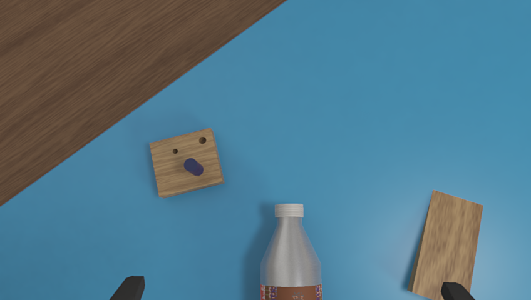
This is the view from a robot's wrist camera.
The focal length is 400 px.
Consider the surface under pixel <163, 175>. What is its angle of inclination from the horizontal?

approximately 0 deg

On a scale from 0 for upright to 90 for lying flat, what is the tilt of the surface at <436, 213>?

approximately 81 deg

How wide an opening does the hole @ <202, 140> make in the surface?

approximately 9 mm

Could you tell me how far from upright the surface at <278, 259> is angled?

approximately 57 deg

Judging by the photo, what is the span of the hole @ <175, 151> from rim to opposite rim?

approximately 6 mm

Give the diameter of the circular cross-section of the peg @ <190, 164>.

approximately 14 mm

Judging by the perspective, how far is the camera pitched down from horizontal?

approximately 77 deg

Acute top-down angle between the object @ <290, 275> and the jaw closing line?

approximately 88 deg

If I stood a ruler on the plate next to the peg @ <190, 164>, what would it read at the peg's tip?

approximately 32 mm

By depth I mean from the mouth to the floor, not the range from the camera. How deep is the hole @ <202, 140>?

approximately 11 mm

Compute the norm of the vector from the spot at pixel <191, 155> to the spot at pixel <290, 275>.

approximately 175 mm

